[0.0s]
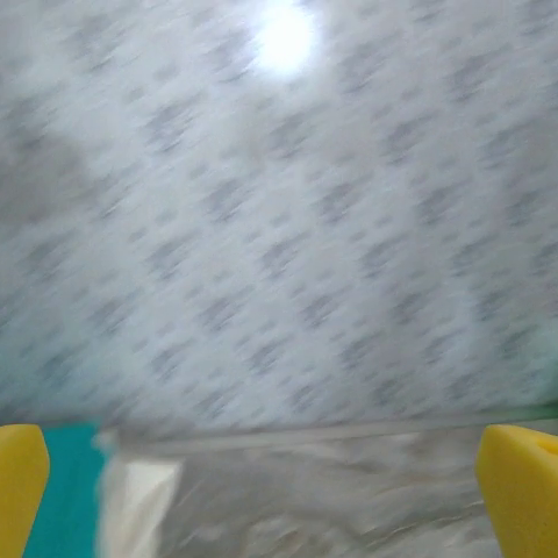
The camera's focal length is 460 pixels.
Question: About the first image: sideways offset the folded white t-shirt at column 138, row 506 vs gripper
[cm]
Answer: 12 centimeters to the left to line up with the folded white t-shirt at column 138, row 506.

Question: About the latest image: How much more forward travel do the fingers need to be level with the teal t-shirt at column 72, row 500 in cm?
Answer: Roughly 22 centimeters ahead of the tips.

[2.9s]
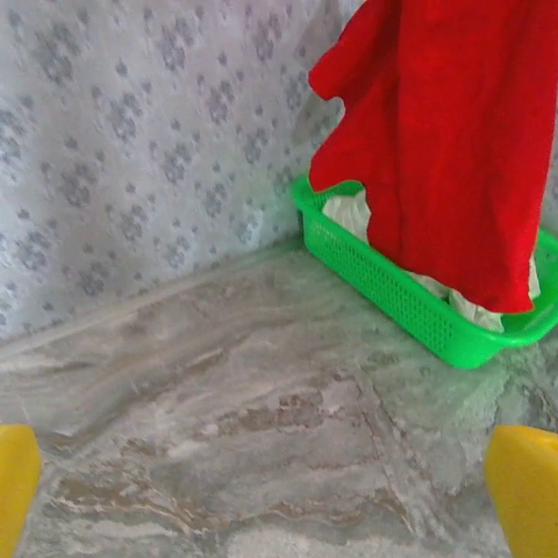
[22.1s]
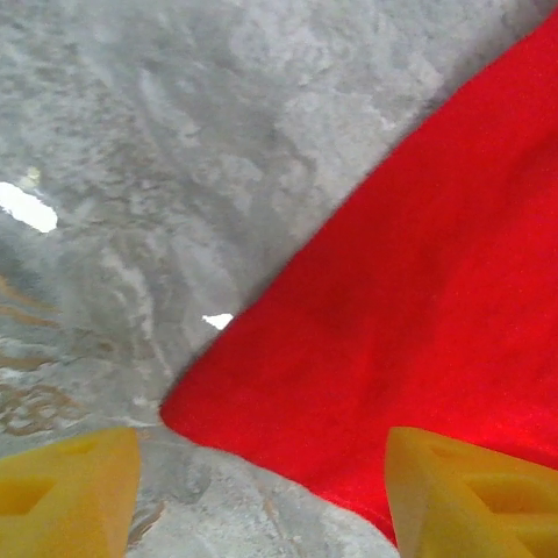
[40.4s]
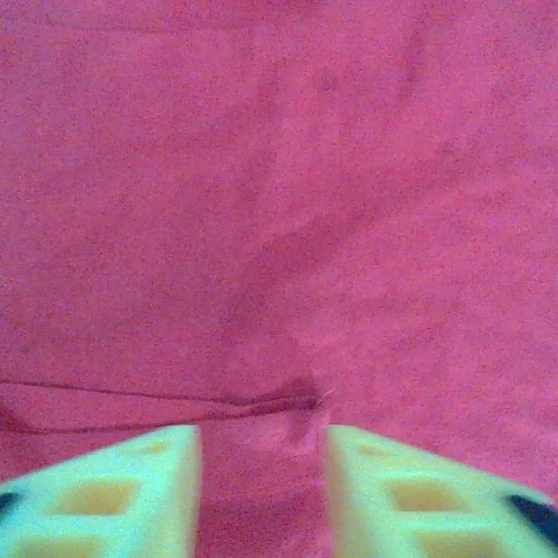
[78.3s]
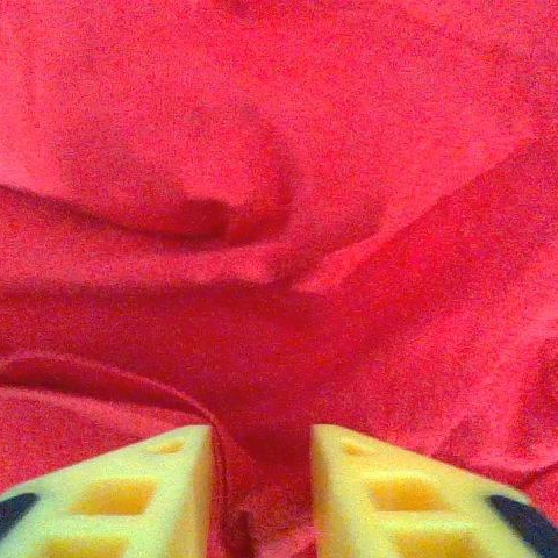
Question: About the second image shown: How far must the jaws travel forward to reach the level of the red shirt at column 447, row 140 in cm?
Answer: About 34 centimeters.

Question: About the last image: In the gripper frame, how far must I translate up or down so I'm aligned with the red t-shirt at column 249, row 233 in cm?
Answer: Move 3 centimeters up.

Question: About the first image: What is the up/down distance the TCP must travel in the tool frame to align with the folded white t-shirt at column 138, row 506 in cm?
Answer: Estimate: 32 centimeters down.

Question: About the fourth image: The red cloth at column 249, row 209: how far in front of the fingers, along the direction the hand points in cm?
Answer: Roughly 7 centimeters ahead of the tips.

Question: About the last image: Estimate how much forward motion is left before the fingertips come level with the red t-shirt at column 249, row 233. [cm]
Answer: About 5 centimeters along the axis.

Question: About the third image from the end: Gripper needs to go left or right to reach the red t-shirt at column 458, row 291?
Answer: Right for the red t-shirt at column 458, row 291.

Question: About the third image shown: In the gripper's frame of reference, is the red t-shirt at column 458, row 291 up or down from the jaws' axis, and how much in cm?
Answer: 2 centimeters up in the wrist view.

